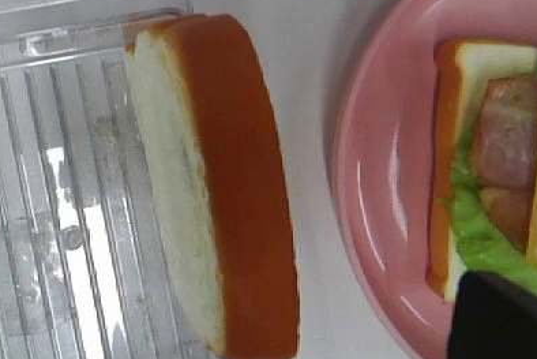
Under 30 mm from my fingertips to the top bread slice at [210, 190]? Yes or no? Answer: No.
